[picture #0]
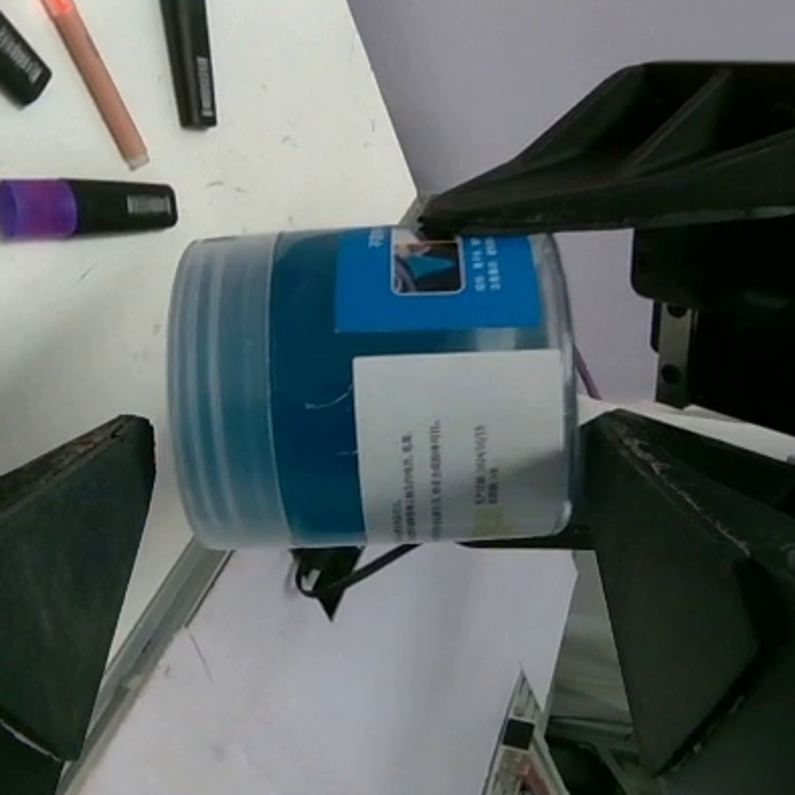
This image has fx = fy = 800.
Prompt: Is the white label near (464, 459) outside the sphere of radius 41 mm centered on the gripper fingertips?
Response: no

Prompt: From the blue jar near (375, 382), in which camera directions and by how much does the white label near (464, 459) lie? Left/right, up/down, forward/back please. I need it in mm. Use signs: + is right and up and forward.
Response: +15, -13, +3

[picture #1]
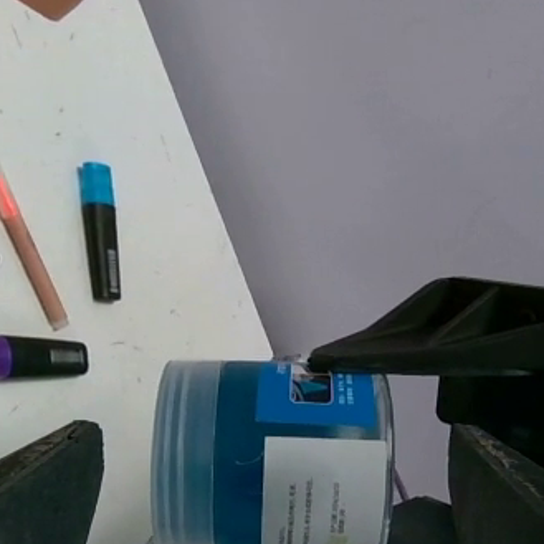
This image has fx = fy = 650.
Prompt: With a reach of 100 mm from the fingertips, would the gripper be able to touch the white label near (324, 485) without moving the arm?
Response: yes

